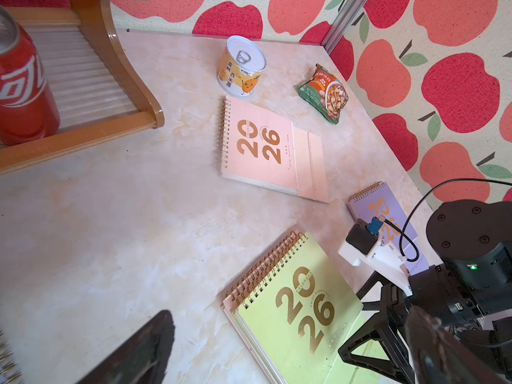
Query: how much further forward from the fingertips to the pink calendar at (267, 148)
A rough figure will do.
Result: 0.32 meters
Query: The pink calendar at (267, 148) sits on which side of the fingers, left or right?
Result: Left
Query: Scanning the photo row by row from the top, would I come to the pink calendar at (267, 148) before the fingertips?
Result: Yes
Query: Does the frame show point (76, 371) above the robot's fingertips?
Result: No
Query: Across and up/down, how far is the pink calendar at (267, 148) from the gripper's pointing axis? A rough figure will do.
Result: 0.03 meters left, then 0.03 meters down
